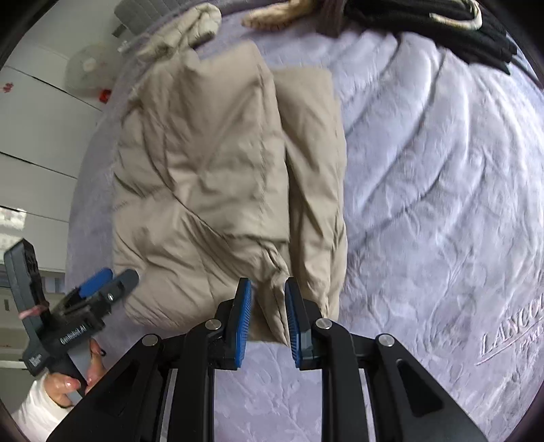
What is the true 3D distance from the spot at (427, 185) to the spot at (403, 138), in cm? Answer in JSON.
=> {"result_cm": 6.1}
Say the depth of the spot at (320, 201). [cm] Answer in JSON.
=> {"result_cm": 14.9}
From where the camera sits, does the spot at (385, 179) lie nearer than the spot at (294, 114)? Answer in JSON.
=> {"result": false}
